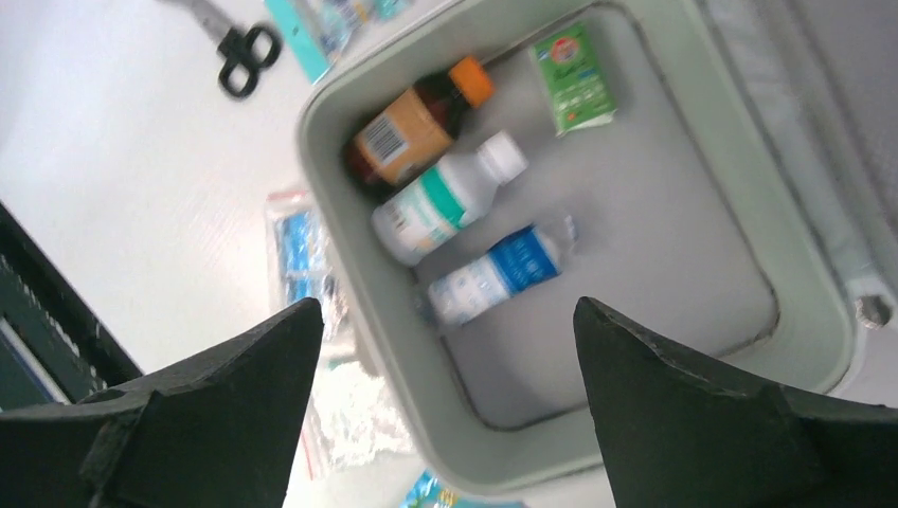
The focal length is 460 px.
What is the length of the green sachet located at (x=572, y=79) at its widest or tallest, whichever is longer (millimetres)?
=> Roughly 60 mm
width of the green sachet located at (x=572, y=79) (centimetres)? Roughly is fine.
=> Roughly 3 cm
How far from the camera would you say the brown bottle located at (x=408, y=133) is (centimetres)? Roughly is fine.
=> Roughly 28 cm
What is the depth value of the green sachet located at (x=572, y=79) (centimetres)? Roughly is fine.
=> Roughly 27 cm
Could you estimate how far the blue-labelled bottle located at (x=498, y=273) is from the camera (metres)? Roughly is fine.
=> Roughly 0.28 m
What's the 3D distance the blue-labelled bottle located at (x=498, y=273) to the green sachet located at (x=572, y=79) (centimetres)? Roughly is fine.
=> Roughly 12 cm
